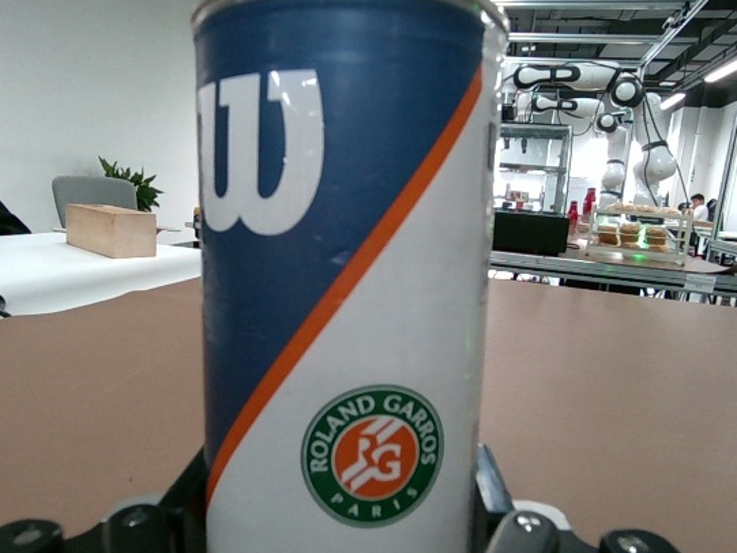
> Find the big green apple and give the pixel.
Big green apple not found
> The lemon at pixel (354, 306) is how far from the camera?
Not in frame
> What is the distance between the camera and the can at pixel (342, 281)?
98 millimetres
